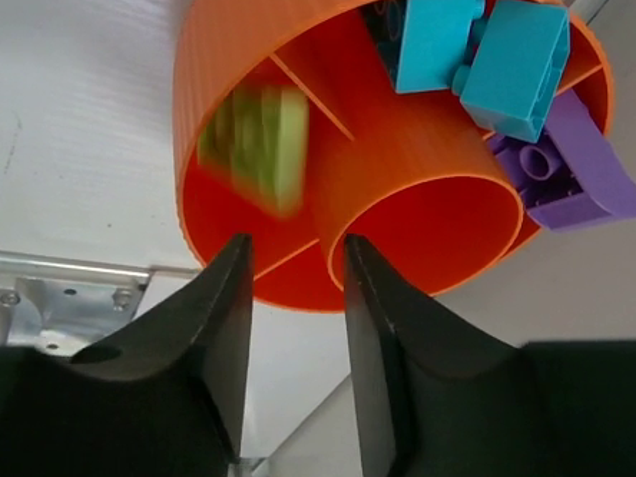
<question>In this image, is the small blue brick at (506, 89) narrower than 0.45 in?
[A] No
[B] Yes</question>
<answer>A</answer>
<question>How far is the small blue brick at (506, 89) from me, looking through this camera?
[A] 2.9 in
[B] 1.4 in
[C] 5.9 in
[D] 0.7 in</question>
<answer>C</answer>
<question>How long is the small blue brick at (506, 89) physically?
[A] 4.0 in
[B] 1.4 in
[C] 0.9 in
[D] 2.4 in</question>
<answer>B</answer>
